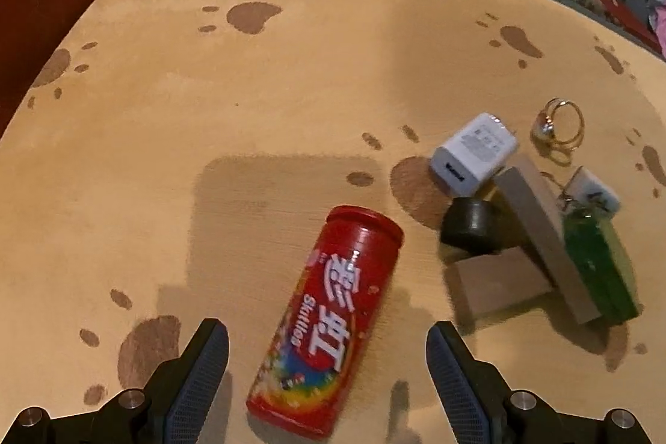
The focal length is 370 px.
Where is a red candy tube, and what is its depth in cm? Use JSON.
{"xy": [302, 381], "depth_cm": 12.0}
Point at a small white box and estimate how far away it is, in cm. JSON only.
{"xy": [482, 145], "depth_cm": 17.7}
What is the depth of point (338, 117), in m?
0.200
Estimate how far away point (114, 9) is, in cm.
23.4
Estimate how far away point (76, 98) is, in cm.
19.3
